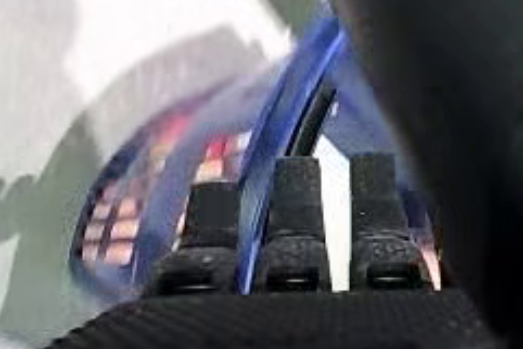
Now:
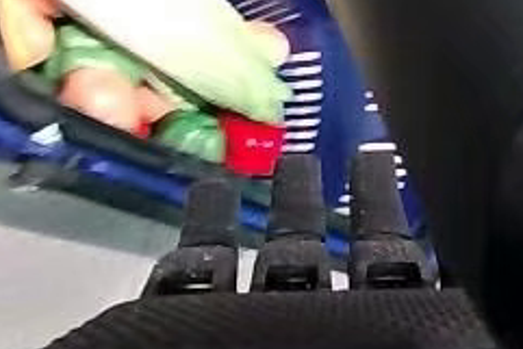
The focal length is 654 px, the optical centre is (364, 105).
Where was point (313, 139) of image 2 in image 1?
out of view
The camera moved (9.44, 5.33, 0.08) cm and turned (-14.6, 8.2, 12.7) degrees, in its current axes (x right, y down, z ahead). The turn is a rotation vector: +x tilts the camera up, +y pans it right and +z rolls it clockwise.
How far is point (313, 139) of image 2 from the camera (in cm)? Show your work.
In image 1: out of view, so can't triangulate
Estimated depth ≈ 64.5 cm
